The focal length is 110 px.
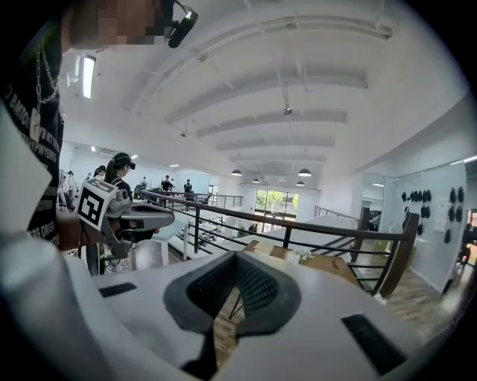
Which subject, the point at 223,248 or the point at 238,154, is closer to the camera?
the point at 223,248

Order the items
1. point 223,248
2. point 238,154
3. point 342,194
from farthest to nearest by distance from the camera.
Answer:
point 238,154
point 342,194
point 223,248

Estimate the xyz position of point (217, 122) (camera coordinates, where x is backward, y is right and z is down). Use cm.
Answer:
(-371.4, -79.8, -263.9)

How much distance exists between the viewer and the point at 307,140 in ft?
12.853

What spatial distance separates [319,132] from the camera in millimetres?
3210

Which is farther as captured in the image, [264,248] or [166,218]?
[264,248]

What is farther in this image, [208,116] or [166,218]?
[208,116]

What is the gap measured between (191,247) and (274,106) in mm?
4007

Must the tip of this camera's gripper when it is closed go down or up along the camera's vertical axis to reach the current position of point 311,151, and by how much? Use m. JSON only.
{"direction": "up", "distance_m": 2.051}

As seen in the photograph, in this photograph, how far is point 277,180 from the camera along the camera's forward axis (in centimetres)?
625.6

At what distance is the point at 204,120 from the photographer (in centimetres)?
354.8

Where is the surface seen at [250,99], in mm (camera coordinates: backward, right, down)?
(-2446, 314, -2490)

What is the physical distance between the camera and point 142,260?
4.428 feet

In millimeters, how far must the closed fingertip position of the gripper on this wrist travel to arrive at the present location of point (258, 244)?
1075

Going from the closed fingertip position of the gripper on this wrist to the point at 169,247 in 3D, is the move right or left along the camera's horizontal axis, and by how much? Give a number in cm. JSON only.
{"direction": "left", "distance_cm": 136.6}

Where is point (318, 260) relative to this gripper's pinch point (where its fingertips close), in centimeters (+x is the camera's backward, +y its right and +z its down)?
(-69.1, 72.4, 55.2)

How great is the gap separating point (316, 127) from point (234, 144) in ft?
11.800

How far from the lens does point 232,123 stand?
368.5 centimetres

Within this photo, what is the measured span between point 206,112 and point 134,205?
4035mm

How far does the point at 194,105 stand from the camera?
2.601 meters

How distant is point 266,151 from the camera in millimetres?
5472

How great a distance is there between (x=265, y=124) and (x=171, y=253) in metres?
4.441

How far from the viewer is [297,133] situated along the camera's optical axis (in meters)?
3.631

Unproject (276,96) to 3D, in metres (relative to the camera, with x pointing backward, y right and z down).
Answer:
(-2.206, 0.926, -2.425)

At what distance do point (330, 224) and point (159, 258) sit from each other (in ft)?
11.310

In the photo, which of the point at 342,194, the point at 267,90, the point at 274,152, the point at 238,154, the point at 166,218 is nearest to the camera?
the point at 166,218

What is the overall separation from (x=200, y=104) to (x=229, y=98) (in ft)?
3.018
